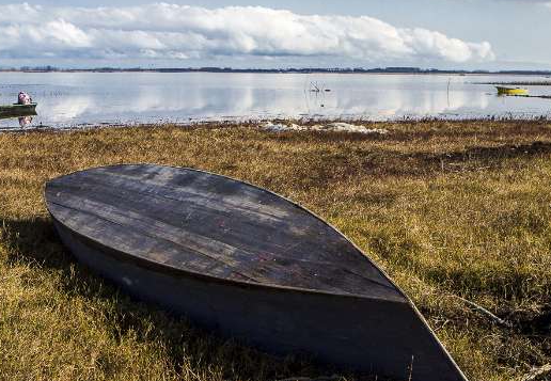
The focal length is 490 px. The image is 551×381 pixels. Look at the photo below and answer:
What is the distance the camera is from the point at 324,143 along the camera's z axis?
1728 centimetres

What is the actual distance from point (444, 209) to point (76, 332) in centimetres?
559

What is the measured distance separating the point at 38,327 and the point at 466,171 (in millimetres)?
9732

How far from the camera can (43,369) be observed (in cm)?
323

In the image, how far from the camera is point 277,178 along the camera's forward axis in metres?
10.9

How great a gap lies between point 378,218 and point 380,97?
214 feet

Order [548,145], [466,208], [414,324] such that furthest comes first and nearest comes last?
[548,145] → [466,208] → [414,324]

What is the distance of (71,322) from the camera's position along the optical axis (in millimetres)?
3891

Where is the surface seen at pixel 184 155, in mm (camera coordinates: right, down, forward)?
(-2652, -1022, 14171)

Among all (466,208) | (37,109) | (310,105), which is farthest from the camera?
(310,105)

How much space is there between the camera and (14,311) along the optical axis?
3.99 metres

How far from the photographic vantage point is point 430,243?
585 centimetres

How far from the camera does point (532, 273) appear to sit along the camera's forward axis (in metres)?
4.82

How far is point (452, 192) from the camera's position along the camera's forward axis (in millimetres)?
8700

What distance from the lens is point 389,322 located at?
3.09 m

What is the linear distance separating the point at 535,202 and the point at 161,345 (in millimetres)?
6287

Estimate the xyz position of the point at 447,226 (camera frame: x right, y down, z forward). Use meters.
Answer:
(2.23, 0.47, 6.59)

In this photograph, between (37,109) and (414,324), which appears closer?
(414,324)

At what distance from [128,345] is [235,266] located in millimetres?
993

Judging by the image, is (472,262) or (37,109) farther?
(37,109)

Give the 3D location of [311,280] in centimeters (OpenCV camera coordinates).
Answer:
(24, 60, 334)

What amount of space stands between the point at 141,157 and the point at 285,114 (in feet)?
80.9

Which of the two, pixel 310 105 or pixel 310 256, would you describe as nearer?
pixel 310 256
